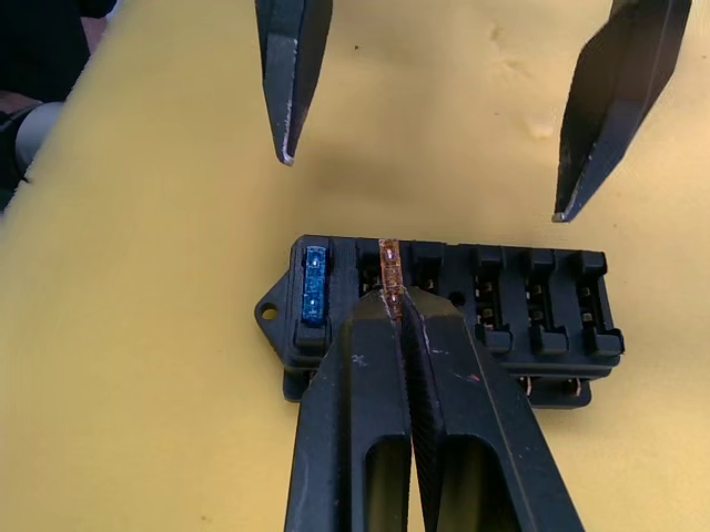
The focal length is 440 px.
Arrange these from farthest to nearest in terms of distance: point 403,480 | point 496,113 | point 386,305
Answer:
point 496,113 > point 386,305 > point 403,480

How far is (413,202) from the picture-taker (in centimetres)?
15.9

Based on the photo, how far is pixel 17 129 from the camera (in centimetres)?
30.5

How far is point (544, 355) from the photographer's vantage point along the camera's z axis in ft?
0.39

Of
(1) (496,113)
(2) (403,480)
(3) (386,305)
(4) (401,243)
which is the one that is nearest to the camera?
(2) (403,480)

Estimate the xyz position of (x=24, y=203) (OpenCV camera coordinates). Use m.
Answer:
(-0.112, -0.021, 0.148)

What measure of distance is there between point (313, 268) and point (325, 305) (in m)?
0.01

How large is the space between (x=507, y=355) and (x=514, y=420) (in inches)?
2.33

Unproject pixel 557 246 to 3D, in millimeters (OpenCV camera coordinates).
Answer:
(72, -7, 158)

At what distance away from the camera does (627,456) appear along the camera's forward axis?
13.2 centimetres

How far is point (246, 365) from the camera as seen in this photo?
0.427 ft

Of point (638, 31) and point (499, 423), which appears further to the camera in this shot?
point (638, 31)

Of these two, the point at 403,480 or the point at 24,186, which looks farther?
the point at 24,186

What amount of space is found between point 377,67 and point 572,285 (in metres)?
0.12

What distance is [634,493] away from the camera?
127 mm

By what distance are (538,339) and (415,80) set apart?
120mm

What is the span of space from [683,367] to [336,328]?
0.12 meters

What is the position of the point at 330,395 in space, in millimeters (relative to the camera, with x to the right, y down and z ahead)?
(-4, 19, 65)

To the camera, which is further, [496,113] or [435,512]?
[496,113]

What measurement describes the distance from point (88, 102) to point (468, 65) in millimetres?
156

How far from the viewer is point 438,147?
171mm

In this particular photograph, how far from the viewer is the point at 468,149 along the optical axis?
172 mm

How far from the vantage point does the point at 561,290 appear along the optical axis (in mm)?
127
